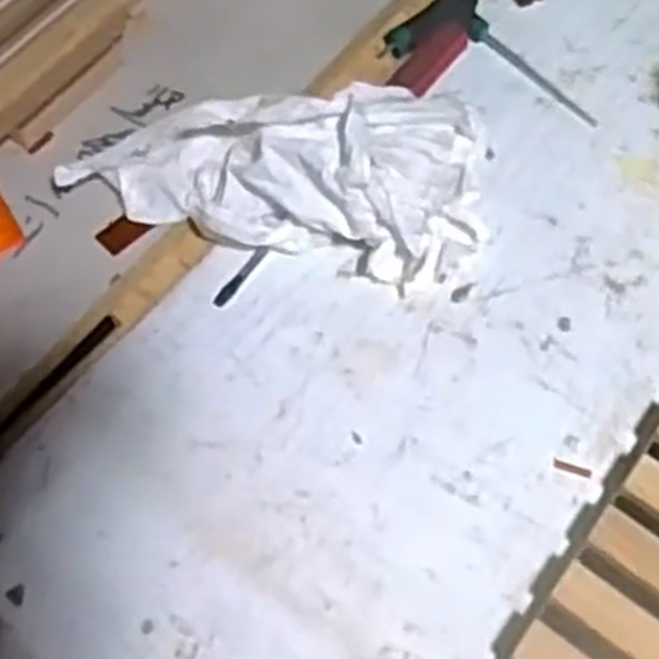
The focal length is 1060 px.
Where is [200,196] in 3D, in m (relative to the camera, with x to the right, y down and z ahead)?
(-0.067, -0.070, 0.550)

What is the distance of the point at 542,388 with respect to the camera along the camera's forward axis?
53.9 centimetres

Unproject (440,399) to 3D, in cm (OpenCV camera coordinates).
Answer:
(5.5, 3.4, 53.6)

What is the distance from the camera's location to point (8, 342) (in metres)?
0.530

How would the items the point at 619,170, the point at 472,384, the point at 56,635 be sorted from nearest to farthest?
the point at 56,635 → the point at 472,384 → the point at 619,170

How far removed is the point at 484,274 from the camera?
0.566 meters

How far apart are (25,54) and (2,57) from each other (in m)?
0.013

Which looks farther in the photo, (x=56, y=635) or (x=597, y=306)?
(x=597, y=306)

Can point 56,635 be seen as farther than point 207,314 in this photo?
No

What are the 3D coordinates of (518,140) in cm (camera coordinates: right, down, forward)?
(10.8, -10.8, 60.6)

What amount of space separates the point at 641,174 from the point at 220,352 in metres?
0.256

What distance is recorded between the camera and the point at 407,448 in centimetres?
52.4

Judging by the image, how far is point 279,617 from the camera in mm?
489

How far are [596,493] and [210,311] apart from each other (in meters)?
0.210

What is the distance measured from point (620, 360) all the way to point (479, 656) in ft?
0.535

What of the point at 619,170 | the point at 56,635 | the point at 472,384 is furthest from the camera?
the point at 619,170

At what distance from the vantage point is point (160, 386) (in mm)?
537

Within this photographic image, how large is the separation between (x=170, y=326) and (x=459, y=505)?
0.171m

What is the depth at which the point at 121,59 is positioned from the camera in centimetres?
60.5

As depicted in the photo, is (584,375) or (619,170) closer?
(584,375)

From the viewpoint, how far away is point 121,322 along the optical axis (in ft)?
1.809

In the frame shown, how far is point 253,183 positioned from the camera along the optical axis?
54.4 cm

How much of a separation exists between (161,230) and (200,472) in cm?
13.1
